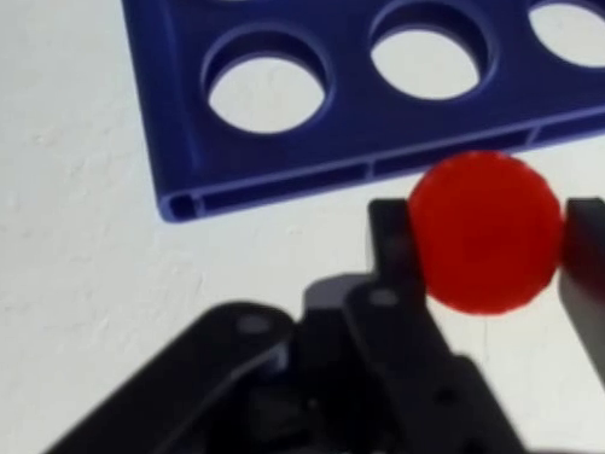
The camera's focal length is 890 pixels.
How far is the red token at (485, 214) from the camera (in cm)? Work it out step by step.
Actual span ≈ 2.9 cm
Edge pixels: (470, 152), (509, 312)
Span in the image = √((509 - 470)² + (312 - 152)²) = 165 px
Distance from the camera = focal length × actual span / span in the image = 890 × 2.9 / 165 = 15.6 cm
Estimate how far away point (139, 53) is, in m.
0.180
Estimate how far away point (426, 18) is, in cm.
19.3
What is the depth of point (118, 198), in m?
0.299
